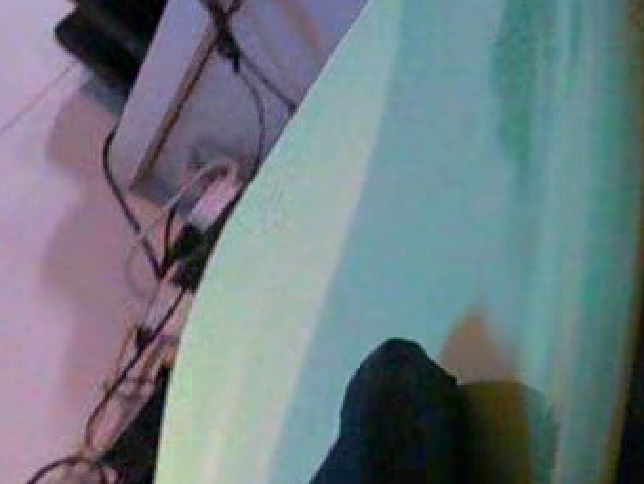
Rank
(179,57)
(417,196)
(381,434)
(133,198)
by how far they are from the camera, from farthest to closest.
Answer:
(133,198) > (179,57) > (417,196) > (381,434)

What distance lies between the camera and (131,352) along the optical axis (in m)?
0.902

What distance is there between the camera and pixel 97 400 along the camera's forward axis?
92.1 centimetres

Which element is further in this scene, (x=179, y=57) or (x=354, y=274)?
(x=179, y=57)

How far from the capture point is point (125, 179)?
39.02 inches

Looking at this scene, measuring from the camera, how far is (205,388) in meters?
0.240

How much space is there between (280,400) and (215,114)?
649 millimetres

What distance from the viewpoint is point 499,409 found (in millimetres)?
74

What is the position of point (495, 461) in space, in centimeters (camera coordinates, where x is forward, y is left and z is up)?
(7.1, -1.5, -1.9)

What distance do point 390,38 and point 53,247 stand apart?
2.752 feet

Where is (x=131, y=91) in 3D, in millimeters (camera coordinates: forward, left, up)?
(847, 177, 140)

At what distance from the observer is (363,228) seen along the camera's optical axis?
166mm

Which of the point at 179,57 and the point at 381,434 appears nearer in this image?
the point at 381,434

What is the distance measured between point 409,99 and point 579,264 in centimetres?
9.4

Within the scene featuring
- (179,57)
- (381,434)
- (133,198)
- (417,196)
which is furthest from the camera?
(133,198)

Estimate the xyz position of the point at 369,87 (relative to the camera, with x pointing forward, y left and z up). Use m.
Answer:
(0.179, -0.010, 0.032)

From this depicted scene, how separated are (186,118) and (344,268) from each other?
0.704 metres

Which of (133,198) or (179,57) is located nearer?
(179,57)

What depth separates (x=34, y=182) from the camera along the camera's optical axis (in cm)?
97.3

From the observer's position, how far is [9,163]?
0.969 metres

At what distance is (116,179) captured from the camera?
3.283 feet

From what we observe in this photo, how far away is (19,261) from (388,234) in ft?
2.786
